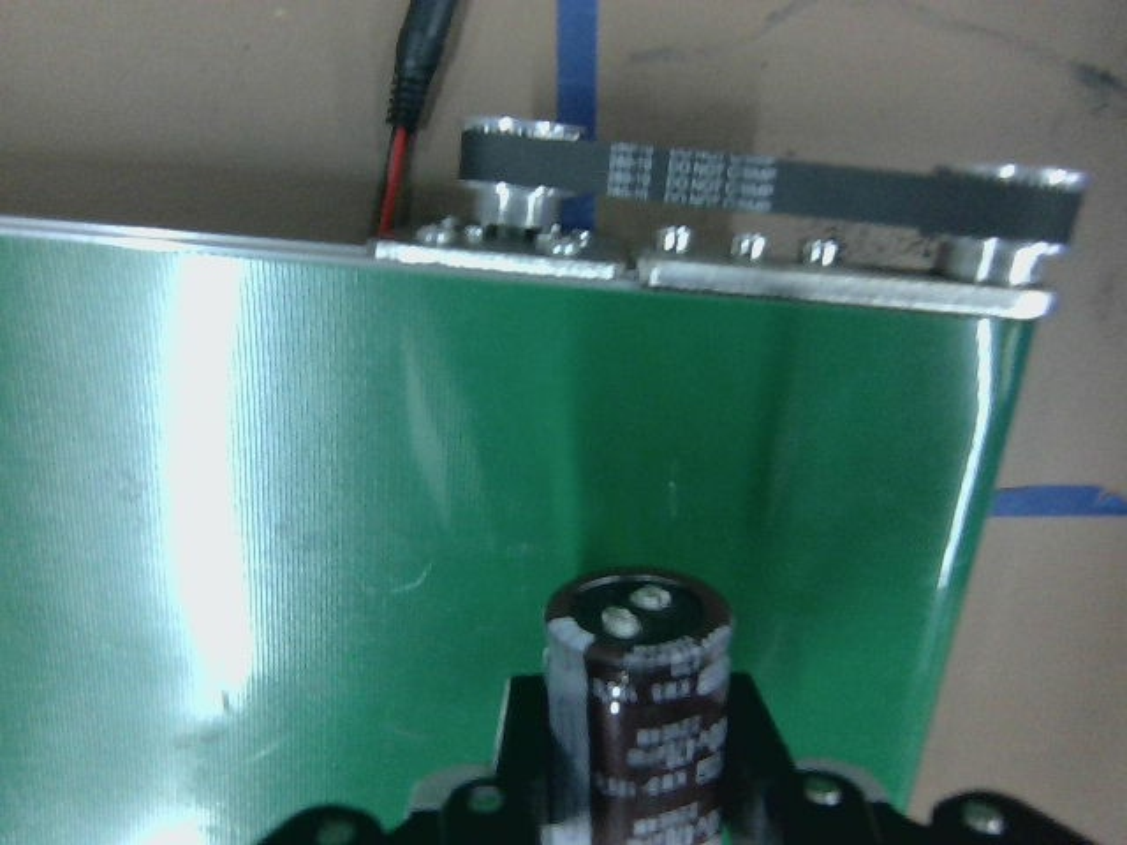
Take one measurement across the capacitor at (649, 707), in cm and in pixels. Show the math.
Physical size ≈ 2.7 cm
Endpoints: (550, 707), (724, 707)
Apparent size = 724 - 550 = 174 px
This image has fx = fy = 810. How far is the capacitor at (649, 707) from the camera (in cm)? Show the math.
Distance from the camera = focal length × physical size / apparent size = 810 × 2.7 / 174 = 12.6 cm
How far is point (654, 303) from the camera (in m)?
0.150
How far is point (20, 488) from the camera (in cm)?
16.3
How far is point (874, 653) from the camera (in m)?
0.174
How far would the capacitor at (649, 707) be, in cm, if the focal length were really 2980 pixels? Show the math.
Distance from the camera = focal length × physical size / apparent size = 2980 × 2.7 / 174 = 46.2 cm
